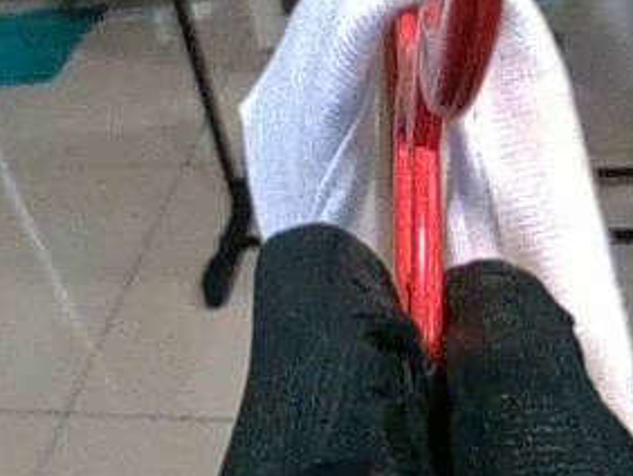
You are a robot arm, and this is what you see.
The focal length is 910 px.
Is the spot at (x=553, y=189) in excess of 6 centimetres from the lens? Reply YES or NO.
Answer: YES
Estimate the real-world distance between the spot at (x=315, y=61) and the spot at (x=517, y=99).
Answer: 2.6 centimetres
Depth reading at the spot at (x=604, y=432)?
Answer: 6.6 centimetres
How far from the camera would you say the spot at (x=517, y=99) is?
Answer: 11.5 centimetres
